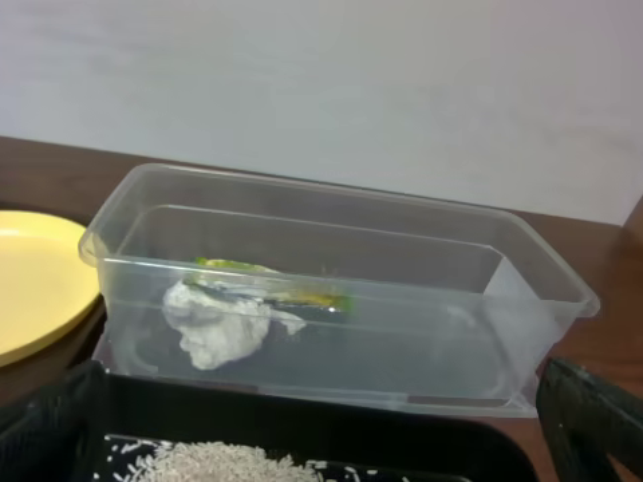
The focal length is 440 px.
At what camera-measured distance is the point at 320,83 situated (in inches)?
21.83

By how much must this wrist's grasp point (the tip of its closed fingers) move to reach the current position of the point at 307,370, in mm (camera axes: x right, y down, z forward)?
(-8, 52, 197)

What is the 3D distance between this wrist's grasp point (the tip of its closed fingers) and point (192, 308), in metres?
0.182

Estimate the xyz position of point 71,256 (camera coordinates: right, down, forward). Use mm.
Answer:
(-215, 13, 369)

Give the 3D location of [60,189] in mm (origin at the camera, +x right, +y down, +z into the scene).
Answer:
(-291, -58, 478)

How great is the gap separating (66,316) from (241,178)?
0.533 feet

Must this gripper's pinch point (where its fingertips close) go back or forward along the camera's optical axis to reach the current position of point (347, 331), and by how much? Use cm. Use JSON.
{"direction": "forward", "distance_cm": 17.9}

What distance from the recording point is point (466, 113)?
1.909 feet

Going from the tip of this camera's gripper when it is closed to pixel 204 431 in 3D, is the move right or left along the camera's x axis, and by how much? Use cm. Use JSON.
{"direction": "left", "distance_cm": 6.7}

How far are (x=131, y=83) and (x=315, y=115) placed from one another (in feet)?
0.777

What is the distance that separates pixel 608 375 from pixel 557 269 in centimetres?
13.8

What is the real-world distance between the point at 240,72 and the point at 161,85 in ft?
0.336

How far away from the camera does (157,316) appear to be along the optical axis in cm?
26.5

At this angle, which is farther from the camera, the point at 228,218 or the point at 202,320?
the point at 228,218

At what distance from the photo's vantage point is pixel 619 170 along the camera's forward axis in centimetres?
63.4

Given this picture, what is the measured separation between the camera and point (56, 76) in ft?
1.754

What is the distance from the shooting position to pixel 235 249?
36.3 cm

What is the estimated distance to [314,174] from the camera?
617 millimetres

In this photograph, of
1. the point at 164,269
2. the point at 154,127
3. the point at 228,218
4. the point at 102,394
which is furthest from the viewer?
the point at 154,127

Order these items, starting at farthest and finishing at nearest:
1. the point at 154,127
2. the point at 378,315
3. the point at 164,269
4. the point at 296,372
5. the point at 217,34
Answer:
the point at 154,127, the point at 217,34, the point at 296,372, the point at 378,315, the point at 164,269

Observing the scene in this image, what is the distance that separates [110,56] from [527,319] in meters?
0.539

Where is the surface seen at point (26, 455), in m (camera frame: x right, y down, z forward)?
(-0.049, 0.036, 0.071)

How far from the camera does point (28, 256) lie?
14.31 inches

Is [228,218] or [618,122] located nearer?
[228,218]

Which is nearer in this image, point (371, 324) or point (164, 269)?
point (164, 269)

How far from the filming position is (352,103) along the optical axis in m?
0.569

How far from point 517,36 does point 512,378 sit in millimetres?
431
